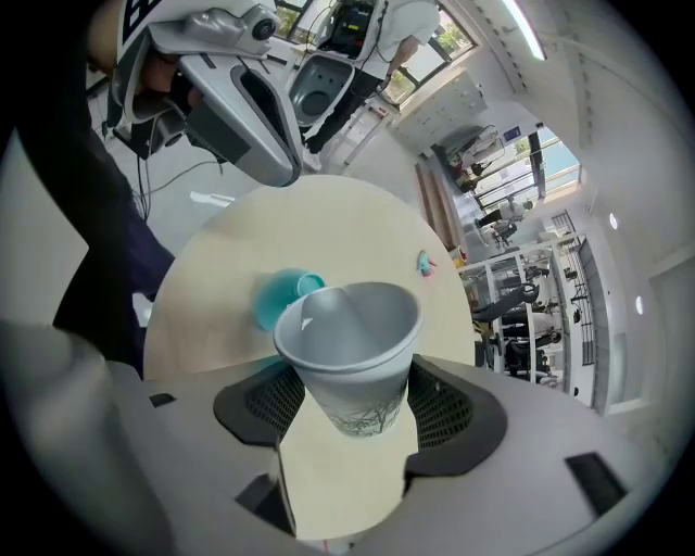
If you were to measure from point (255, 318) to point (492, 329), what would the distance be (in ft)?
7.037

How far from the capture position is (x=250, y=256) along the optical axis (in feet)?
0.725

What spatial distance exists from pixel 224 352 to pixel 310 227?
9.64 inches

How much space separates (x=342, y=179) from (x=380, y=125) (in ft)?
4.552

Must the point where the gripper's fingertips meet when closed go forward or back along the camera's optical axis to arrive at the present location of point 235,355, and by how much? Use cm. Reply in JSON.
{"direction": "forward", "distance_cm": 7.0}

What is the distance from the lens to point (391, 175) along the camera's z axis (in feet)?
7.076

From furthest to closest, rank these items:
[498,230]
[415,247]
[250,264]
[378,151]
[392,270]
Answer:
[498,230], [378,151], [415,247], [392,270], [250,264]

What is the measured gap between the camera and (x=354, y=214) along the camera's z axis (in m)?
0.371

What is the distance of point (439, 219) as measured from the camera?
2.423 m

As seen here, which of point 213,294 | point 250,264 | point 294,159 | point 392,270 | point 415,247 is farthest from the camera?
point 415,247

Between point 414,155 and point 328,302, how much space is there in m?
4.199

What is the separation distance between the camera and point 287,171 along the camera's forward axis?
0.091 m

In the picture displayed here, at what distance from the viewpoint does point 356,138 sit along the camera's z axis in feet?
6.310

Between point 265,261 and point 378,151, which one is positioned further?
point 378,151

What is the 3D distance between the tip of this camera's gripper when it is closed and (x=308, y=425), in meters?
0.215

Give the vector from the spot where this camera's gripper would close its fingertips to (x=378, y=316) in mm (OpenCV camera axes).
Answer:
(21, -29, -7)

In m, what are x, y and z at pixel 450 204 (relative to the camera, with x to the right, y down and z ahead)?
(1.814, -1.394, 2.742)

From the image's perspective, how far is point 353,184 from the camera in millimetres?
396

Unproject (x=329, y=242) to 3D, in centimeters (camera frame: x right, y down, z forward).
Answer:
(-5.0, -6.7, 31.2)

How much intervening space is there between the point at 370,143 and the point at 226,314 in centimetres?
287.9

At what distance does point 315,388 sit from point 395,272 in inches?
14.40

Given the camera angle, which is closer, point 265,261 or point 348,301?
point 348,301

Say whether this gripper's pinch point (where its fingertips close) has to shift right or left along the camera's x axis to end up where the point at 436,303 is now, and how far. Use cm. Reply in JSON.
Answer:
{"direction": "right", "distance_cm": 26.4}

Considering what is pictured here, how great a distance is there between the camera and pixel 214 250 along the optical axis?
0.626 feet

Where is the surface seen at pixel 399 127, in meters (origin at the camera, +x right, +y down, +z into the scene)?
(0.857, -2.957, 2.504)

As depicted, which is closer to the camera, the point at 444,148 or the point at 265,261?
the point at 265,261

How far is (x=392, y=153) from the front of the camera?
2.425 meters
